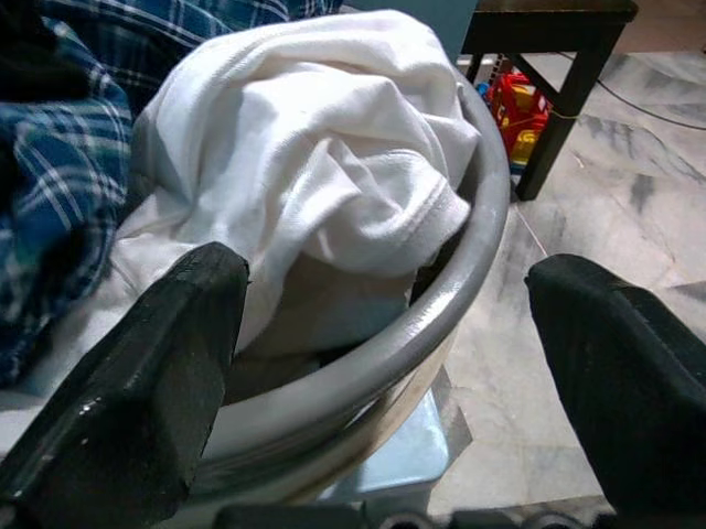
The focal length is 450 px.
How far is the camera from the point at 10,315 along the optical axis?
10.7 cm

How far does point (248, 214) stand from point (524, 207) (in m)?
0.996

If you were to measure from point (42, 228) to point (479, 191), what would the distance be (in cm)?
15.0

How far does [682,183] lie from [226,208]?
131.3 centimetres

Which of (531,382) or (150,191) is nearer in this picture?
(150,191)

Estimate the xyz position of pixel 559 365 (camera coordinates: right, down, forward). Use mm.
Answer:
(42, 22, 92)

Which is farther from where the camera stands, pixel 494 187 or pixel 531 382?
pixel 531 382

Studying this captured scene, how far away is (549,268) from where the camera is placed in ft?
0.312

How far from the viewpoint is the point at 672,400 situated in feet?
0.197

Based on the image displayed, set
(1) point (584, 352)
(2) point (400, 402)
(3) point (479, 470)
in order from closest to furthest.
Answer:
(1) point (584, 352), (2) point (400, 402), (3) point (479, 470)

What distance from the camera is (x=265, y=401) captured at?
0.384 ft

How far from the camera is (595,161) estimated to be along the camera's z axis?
1.141 metres

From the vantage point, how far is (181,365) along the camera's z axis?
6.9 cm

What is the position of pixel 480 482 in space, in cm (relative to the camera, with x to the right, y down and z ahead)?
(18.6, 32.7, 65.4)

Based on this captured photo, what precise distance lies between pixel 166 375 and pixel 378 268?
0.294 ft

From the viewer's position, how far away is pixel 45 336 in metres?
0.117

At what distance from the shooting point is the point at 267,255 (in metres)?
0.126

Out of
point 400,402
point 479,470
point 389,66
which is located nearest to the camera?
point 389,66

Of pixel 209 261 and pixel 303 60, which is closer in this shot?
pixel 209 261

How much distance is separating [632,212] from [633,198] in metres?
0.048

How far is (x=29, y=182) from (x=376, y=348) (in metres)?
0.102

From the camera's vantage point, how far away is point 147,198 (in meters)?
0.144

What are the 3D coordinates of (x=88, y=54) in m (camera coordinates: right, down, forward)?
(-0.084, -0.066, 0.142)
